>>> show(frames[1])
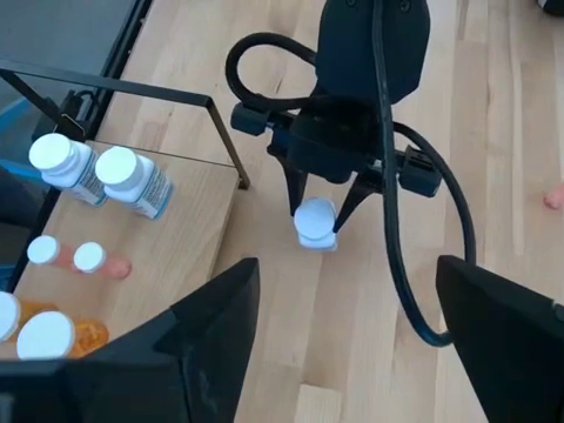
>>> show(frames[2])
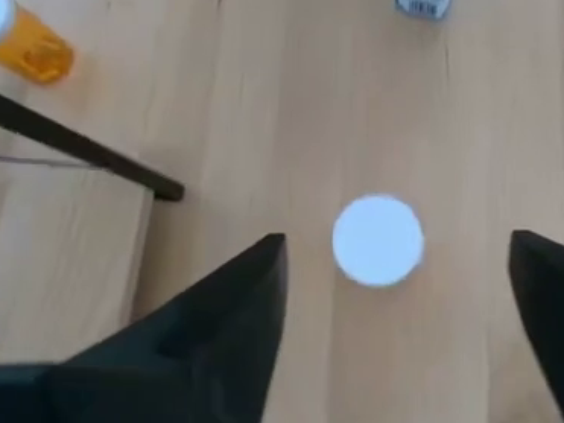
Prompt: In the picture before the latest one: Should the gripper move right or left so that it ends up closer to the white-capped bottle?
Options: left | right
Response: left

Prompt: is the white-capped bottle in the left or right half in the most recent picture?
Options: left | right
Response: right

